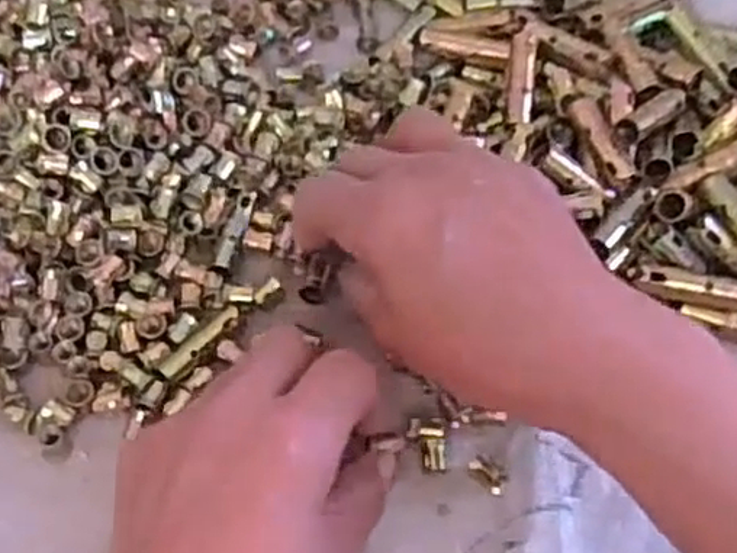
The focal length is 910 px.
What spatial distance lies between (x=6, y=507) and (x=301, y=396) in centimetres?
13.1

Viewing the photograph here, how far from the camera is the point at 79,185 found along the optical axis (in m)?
0.377

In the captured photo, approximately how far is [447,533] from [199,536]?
10.8cm

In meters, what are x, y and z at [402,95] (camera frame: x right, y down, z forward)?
(0.014, -0.080, 0.418)

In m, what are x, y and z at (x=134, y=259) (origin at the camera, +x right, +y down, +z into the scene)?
(-0.099, -0.007, 0.375)

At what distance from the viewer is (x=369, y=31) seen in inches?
17.90

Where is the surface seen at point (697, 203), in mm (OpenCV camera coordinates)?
(131, -28, 384)

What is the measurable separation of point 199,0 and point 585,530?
0.304m

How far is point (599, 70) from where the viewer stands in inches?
16.18

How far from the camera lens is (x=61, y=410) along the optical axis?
0.343 metres

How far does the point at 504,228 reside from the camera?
0.986 feet

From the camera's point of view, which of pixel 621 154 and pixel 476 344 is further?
pixel 621 154

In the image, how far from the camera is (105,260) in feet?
1.215

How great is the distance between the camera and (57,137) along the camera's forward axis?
0.374 m

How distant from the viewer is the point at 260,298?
37.0 centimetres

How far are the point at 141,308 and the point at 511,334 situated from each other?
16.0 centimetres

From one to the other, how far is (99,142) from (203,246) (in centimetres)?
6.1

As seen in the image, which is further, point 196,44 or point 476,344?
point 196,44

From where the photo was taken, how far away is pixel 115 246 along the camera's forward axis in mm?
372
